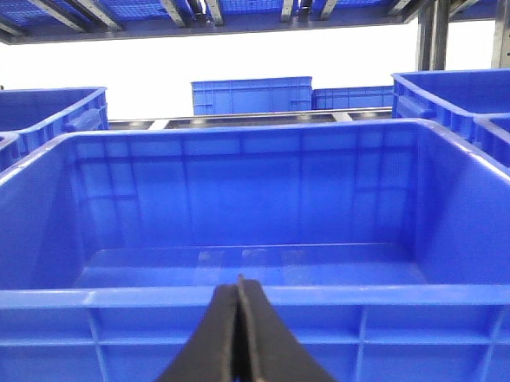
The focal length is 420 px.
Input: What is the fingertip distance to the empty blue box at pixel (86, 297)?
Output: 123 mm.
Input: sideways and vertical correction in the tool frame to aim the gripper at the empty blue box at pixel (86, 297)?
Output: 74 mm to the left and 50 mm down.
